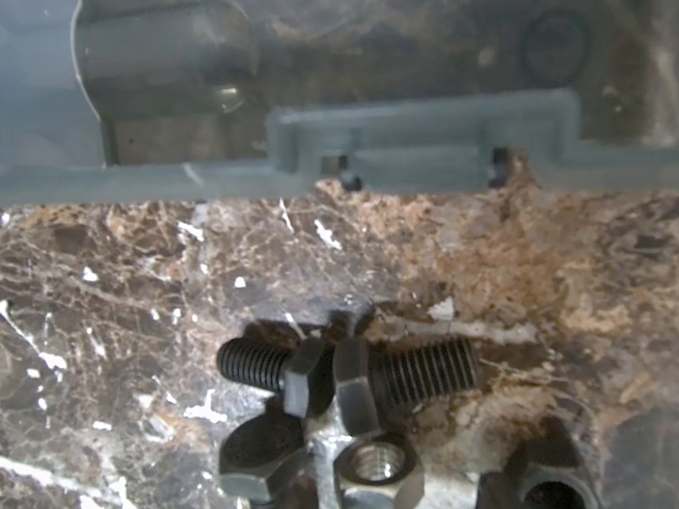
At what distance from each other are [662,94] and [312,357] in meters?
0.097

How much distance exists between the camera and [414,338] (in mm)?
106

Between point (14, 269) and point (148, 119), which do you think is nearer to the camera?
point (148, 119)

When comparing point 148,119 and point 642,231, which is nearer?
point 642,231

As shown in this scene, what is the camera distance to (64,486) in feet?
0.511

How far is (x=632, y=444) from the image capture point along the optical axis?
0.296ft

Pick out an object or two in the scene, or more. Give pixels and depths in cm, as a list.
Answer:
- small black hex nut [379,486]: 9.2 cm

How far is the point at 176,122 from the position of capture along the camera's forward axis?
0.384 ft

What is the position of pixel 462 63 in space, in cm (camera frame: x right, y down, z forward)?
(2.9, -4.2, 9.2)

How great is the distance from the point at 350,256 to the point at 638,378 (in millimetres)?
79

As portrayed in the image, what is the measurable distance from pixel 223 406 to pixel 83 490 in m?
0.069

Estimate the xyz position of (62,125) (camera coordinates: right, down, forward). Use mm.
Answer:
(-76, -33, 126)

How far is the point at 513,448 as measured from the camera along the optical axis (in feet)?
0.329

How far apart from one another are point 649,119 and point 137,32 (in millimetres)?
128

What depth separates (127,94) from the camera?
0.119 metres

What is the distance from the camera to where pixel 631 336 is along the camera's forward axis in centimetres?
8.7

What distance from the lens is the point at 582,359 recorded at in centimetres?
9.2
